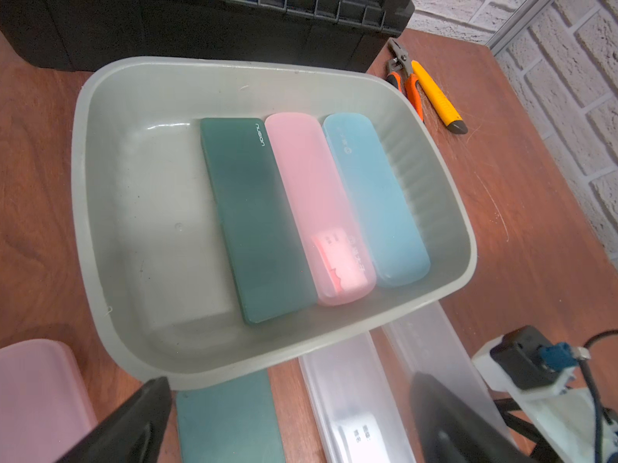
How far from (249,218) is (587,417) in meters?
0.297

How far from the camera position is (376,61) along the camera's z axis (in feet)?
1.514

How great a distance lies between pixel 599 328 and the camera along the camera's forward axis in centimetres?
42.1

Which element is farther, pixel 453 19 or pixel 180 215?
pixel 453 19

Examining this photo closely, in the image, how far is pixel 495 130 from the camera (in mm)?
526

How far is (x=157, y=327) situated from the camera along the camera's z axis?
0.197 meters

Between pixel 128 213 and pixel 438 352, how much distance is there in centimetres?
34.0

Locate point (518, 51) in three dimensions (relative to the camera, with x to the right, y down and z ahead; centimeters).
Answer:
(48.6, -39.2, 64.9)

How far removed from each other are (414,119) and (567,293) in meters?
0.357

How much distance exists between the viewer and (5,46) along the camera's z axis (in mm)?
240

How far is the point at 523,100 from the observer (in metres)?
0.653

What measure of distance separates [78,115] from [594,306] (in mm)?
695

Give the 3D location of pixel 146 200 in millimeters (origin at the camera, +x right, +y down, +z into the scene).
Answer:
(-151, -26, 231)

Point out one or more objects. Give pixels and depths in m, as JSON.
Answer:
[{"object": "storage box", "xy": [87, 201], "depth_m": 0.165}]

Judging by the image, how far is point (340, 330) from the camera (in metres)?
0.195

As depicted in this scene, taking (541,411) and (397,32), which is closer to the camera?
(541,411)

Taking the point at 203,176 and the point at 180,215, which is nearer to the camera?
the point at 180,215

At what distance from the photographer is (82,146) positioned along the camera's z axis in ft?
0.570
